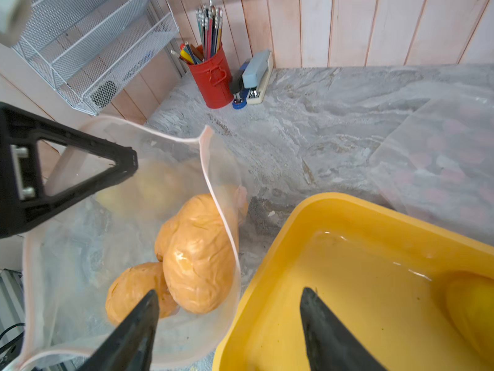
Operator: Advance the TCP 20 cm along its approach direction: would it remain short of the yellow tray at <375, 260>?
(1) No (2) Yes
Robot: 1
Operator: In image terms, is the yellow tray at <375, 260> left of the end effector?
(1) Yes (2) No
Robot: 2
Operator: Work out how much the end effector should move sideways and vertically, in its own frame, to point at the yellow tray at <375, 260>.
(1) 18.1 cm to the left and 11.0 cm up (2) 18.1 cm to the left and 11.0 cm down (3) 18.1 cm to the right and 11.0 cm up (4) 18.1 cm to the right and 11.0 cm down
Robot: 4
